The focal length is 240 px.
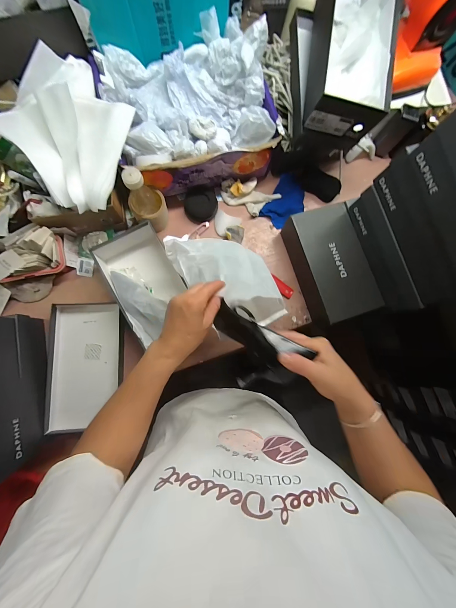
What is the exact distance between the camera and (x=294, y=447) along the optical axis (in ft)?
0.951

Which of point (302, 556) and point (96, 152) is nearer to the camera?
point (302, 556)

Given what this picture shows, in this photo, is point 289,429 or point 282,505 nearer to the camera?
point 282,505

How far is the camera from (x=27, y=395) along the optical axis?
19.62 inches

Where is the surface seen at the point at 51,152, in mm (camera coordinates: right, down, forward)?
(-383, -330, 514)

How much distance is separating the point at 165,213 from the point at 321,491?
63.3 centimetres

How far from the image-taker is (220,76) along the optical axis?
57.2 centimetres

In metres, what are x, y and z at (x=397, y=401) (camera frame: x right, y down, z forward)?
(0.732, 0.421, 1.020)

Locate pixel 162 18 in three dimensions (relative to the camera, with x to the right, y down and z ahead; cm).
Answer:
(-14.3, -62.1, 51.3)

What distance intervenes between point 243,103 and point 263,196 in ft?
0.728

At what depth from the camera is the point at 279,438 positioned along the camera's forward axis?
313 mm

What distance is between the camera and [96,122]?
0.524m

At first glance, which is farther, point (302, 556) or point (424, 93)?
point (424, 93)

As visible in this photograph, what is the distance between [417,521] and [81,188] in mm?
773

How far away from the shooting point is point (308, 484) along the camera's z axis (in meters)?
0.239

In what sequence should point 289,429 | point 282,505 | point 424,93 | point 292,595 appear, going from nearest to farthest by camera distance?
point 292,595 < point 282,505 < point 289,429 < point 424,93

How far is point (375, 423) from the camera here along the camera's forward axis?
1.046 feet

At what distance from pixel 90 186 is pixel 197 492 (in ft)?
1.979

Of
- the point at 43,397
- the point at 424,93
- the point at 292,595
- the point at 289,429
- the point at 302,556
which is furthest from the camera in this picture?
the point at 424,93

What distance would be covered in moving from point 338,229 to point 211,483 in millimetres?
608

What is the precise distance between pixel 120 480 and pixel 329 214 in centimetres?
68.4

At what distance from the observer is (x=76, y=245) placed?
619 millimetres

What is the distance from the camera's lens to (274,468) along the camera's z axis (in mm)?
258
